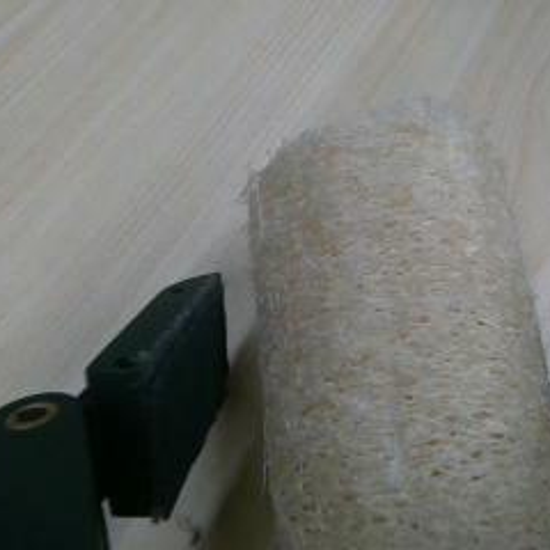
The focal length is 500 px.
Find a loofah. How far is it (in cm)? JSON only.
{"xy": [413, 344], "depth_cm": 6.6}
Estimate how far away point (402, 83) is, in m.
0.146
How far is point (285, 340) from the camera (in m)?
0.076
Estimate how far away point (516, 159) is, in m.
0.139
